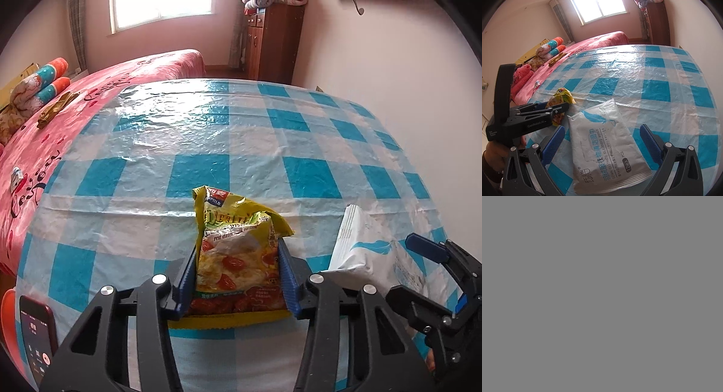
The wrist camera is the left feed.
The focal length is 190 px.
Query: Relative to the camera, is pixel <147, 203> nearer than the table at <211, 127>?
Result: yep
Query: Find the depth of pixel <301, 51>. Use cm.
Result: 106.9
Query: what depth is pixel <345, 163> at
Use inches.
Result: 8.0
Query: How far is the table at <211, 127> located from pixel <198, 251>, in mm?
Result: 167
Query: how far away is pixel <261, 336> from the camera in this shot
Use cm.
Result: 9.7
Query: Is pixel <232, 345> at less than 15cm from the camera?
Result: yep
